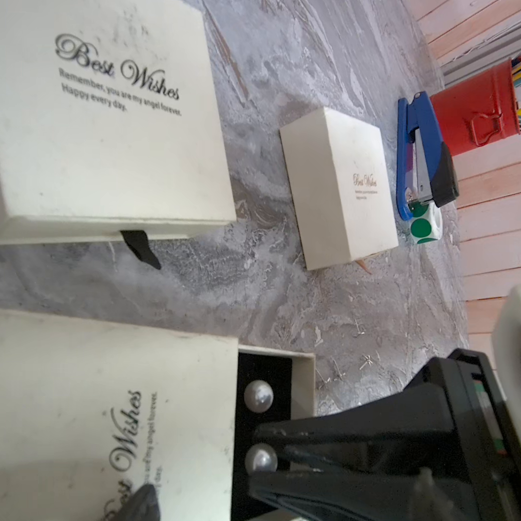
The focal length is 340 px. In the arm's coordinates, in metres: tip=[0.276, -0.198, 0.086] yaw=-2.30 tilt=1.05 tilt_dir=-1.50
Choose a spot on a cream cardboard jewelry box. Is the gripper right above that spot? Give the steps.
Cream cardboard jewelry box: at (79, 80)
Spot straight below the gripper: (209, 472)
Offset right in the picture ≈ -0.053 m
Offset up in the picture ≈ 0.108 m
Picture right, in the arm's axes = (cos(yaw), sin(yaw)) = (cos(-2.30), sin(-2.30)) = (-0.666, -0.746)
Picture up, in the arm's axes = (-sin(yaw), cos(yaw)) = (0.746, -0.666)
Move = offset right × picture right + offset up × picture up = -0.053 × (-0.666, -0.746) + 0.108 × (0.746, -0.666) = (0.116, -0.032) m
Goal = tip + move = (0.276, -0.198) + (0.116, -0.032) = (0.392, -0.230) m
Distance to move = √(0.116² + (-0.032)²) = 0.120 m
Lined up (within 0.02 m)? 0.120 ≥ 0.02, so no
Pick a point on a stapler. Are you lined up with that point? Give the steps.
Stapler: at (425, 166)
Spot straight below the gripper: (209, 472)
Offset right in the picture ≈ 0.292 m
Offset up in the picture ≈ 0.250 m
Picture right, in the arm's axes = (cos(yaw), sin(yaw)) = (cos(-2.30), sin(-2.30)) = (-0.666, -0.746)
Picture up, in the arm's axes = (-sin(yaw), cos(yaw)) = (0.746, -0.666)
Move = offset right × picture right + offset up × picture up = 0.292 × (-0.666, -0.746) + 0.250 × (0.746, -0.666) = (-0.008, -0.384) m
Goal = tip + move = (0.276, -0.198) + (-0.008, -0.384) = (0.268, -0.582) m
Distance to move = √((-0.008)² + (-0.384)²) = 0.384 m
Lined up (within 0.02 m)? 0.384 ≥ 0.02, so no
